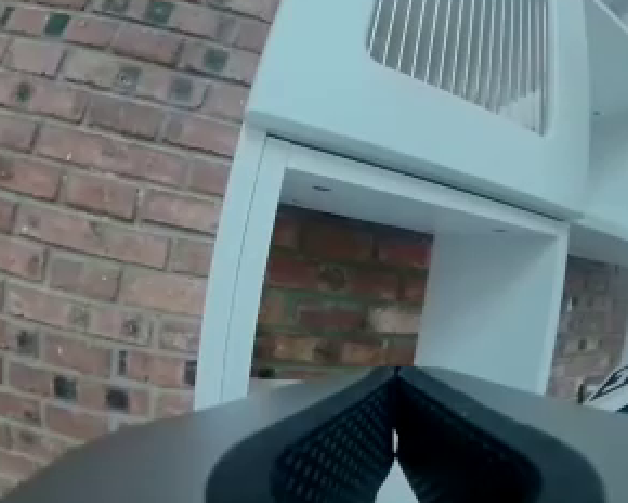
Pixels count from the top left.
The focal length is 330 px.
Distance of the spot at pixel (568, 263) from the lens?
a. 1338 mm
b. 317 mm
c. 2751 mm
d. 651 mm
d
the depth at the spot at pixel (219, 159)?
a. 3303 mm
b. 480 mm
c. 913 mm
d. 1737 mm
b
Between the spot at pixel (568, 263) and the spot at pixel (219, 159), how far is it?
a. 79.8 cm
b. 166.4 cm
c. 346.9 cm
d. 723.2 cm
a
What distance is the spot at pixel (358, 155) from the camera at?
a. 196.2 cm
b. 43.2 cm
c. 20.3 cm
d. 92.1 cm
c
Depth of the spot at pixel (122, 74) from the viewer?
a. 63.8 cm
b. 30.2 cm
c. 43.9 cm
c
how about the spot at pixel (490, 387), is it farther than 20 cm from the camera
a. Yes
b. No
b
